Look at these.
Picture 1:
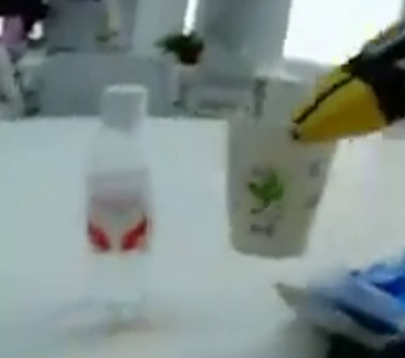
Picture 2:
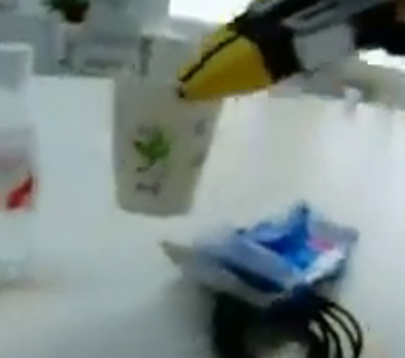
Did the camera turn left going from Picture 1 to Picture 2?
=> no
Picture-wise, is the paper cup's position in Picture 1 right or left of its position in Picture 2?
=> right
